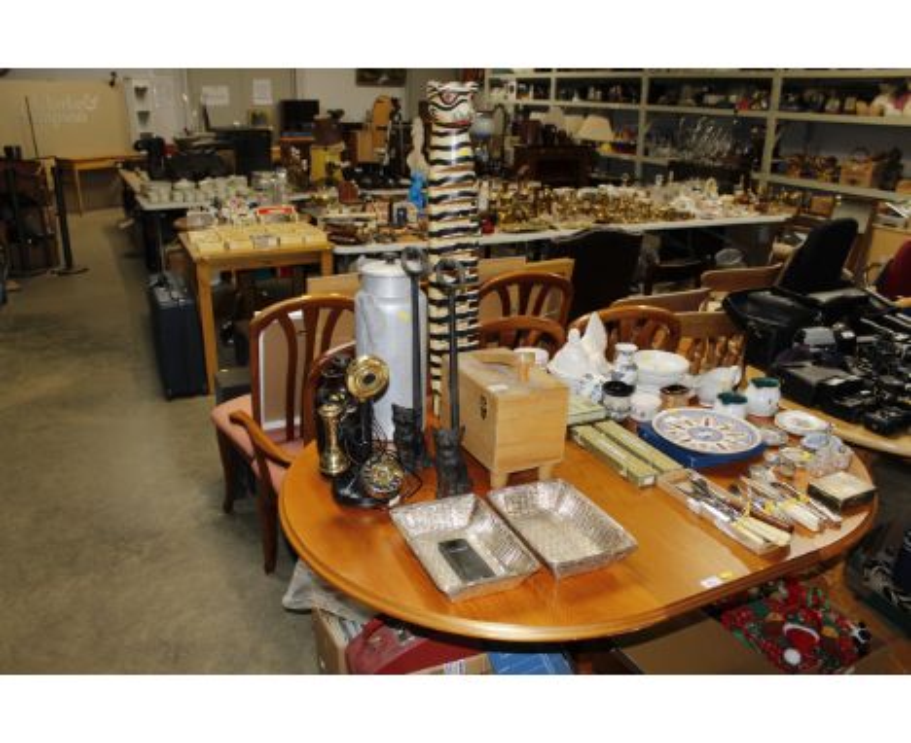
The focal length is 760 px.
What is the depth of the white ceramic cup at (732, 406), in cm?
185.6
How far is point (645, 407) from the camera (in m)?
1.846
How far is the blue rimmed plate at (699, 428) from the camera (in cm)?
176.6
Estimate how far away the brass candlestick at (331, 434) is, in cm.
154.9
